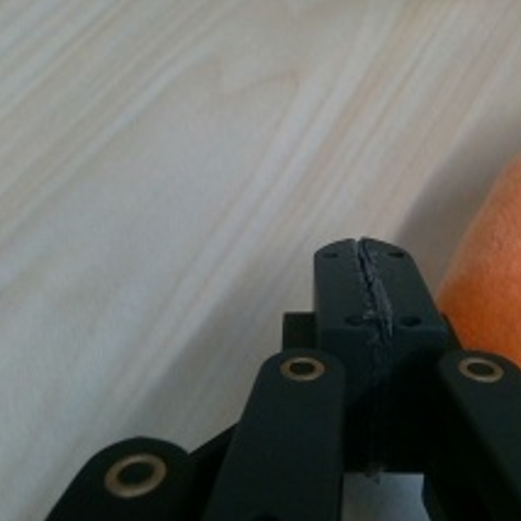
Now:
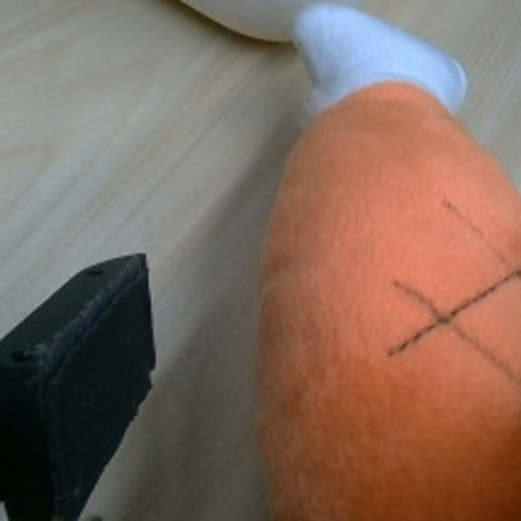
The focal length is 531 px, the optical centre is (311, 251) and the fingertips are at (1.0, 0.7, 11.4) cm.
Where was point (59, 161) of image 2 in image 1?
[306, 86]
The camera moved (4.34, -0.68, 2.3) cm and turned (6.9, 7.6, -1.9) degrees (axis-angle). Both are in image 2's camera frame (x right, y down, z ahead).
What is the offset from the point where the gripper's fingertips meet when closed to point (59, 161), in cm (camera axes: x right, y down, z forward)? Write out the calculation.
In image 1: (306, 86)
Lens distortion: small
Corrected for the turn = (306, 86) rotated by (-6.9, -7.6, 1.9) degrees = (241, 152)
Disparity in x = 241 - 59 = 182 px
Pixels from centre = 241 - 311 = -70 px
Depth = (focal length × move right - pixels from centre × move ahead) / disparity = (531 × 4.34 - (-70) × 2.3) / 182 = (2304.54 - (-161)) / 182 = 2465.54 / 182 = 13.5 cm
Right of the camera = (x - centre x) × depth / focal length = (59 - 311) × 13.5 / 531 = -6.4 cm
Down from the camera = (y - centre y) × depth / focal length = (161 - 251) × 13.5 / 531 = -2.3 cm
Offset = (right, down, depth) - fingertips = (-6.4, -2.3, 13.5) - (1.0, 0.7, 11.4) = (-7.4, -3.0, 2.1) cm
Between the fingers? no
